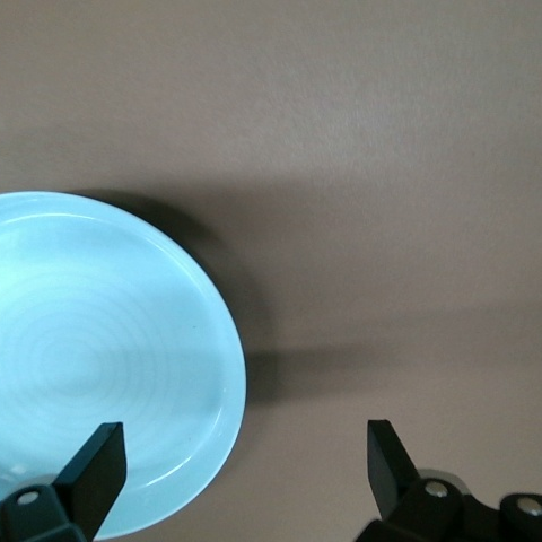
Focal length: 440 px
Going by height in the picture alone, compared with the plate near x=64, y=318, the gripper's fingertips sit lower.
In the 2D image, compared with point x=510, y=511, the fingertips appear higher.
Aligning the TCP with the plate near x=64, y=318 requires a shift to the left.
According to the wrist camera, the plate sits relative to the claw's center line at 29mm up.
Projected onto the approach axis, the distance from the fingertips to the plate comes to 65mm.
